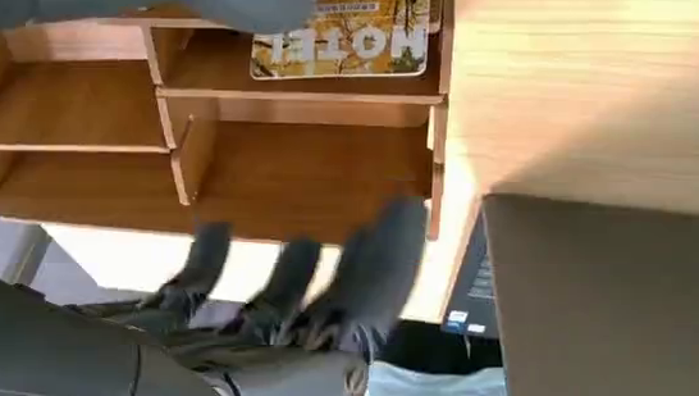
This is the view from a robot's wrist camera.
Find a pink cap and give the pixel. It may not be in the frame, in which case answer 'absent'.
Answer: absent
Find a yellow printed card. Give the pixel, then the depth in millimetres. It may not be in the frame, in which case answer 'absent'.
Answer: x=352, y=41, 168 mm
